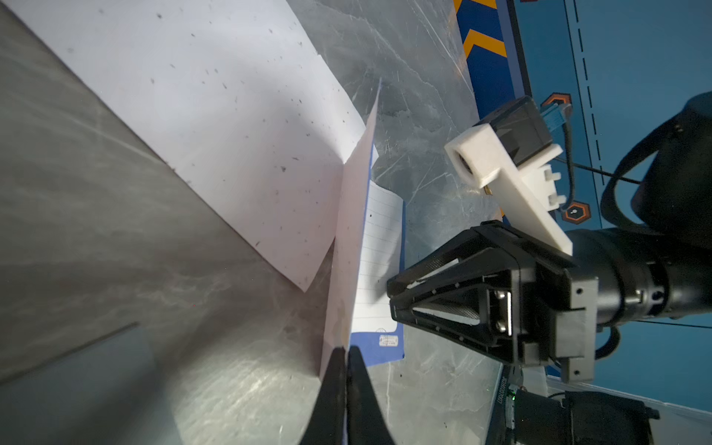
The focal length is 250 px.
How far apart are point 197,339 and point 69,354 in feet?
0.120

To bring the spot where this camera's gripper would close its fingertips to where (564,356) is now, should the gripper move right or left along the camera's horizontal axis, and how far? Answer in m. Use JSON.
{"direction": "right", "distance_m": 0.122}

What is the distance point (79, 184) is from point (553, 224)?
9.14 inches

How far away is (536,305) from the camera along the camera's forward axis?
0.149m

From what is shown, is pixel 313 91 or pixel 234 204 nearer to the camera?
pixel 234 204

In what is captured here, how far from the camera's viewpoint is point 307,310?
5.67 inches

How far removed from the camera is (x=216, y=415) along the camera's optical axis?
0.346 feet

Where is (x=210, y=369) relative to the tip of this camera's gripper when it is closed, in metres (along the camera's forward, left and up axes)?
(0.011, 0.059, -0.010)

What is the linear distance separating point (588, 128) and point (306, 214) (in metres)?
0.557

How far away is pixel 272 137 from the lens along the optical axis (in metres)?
0.140

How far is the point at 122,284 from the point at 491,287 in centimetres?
18.4

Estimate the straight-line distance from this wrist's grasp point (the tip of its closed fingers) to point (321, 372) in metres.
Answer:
0.062

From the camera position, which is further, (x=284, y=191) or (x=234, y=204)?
(x=284, y=191)

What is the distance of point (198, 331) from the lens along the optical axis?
0.342ft

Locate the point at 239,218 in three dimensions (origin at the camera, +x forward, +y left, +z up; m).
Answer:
(0.122, 0.053, 0.000)

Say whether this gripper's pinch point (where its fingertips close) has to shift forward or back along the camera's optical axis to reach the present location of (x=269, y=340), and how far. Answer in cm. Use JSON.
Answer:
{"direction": "forward", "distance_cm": 3.1}

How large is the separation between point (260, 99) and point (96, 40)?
0.064 meters

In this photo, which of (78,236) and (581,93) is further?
(581,93)

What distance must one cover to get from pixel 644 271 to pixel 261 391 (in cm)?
23.1

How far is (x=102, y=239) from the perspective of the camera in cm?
8.7

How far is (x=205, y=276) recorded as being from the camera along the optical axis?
0.109 m

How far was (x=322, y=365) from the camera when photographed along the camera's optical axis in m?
0.146

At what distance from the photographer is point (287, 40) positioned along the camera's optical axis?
15.6 cm

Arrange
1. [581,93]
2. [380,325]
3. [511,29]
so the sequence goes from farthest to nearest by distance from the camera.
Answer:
[511,29]
[581,93]
[380,325]

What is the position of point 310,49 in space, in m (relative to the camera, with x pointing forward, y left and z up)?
(0.170, 0.025, 0.108)

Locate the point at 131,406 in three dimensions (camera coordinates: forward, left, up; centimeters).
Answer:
(8.6, 7.5, -6.1)

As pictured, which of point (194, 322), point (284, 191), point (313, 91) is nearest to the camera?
point (194, 322)
